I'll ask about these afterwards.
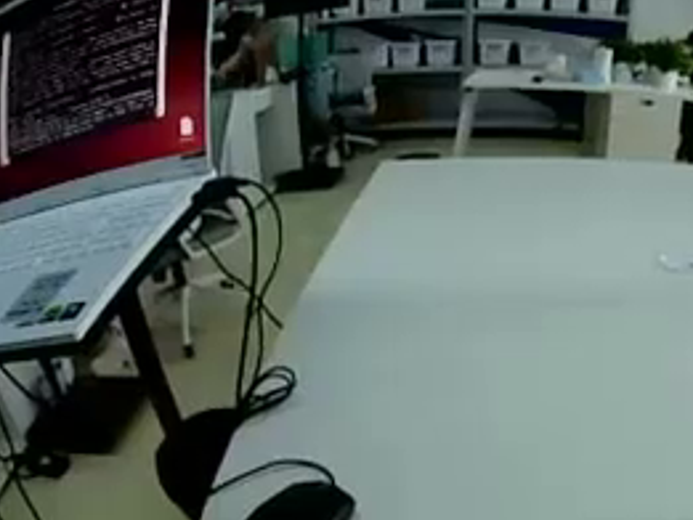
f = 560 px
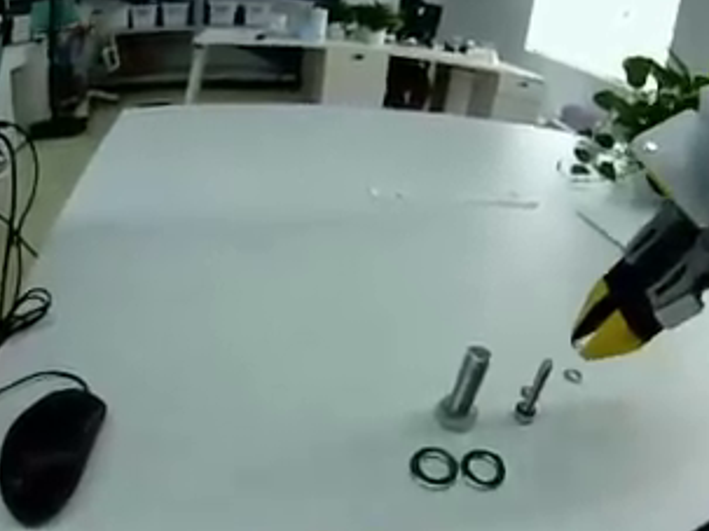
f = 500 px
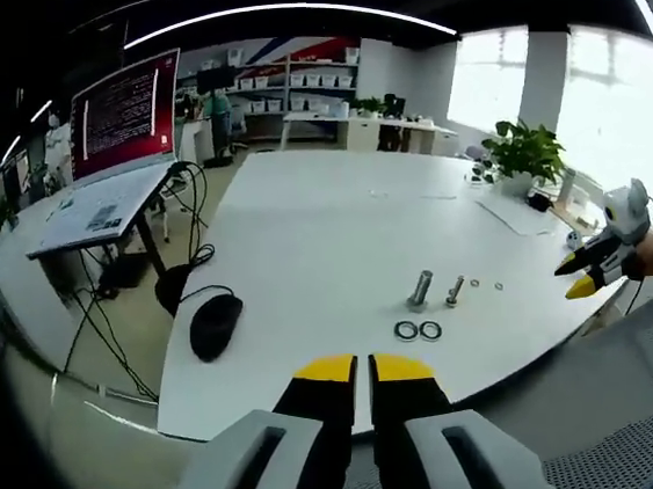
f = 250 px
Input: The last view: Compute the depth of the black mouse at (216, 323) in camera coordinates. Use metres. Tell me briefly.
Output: Approximately 0.30 m.
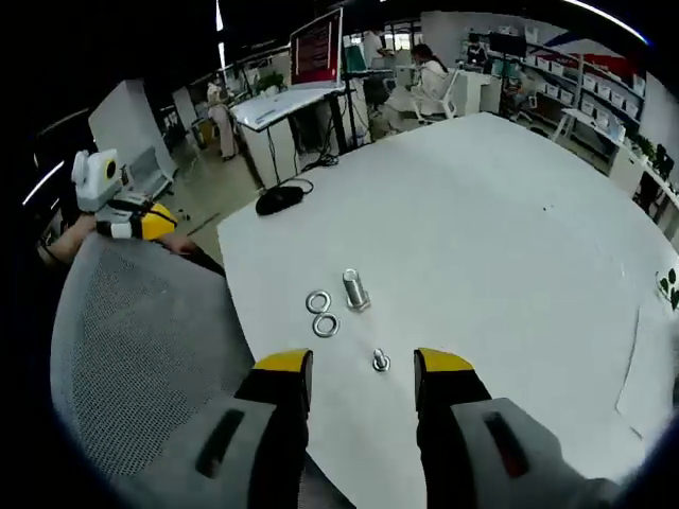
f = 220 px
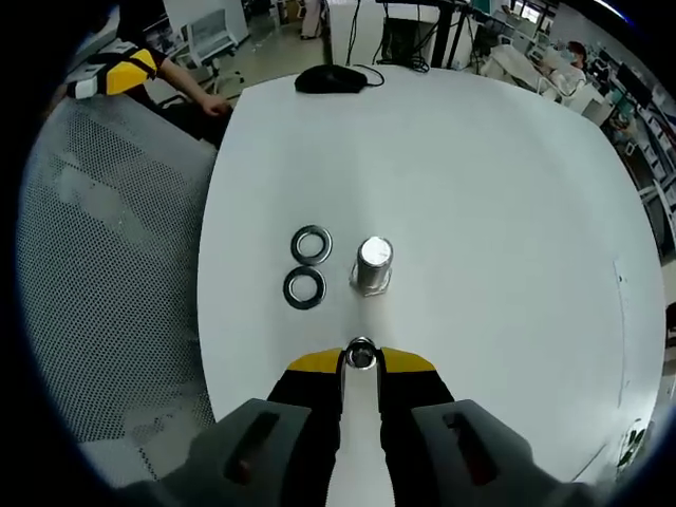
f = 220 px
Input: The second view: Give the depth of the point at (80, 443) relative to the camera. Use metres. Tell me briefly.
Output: Roughly 0.28 m.
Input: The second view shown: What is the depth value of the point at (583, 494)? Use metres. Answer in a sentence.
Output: It's about 0.32 m away.
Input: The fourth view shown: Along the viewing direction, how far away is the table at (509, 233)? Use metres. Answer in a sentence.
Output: I'd estimate 0.33 m.
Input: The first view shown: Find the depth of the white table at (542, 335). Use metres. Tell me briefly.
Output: Roughly 0.52 m.
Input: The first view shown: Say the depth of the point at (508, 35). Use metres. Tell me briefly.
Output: 4.92 m or so.
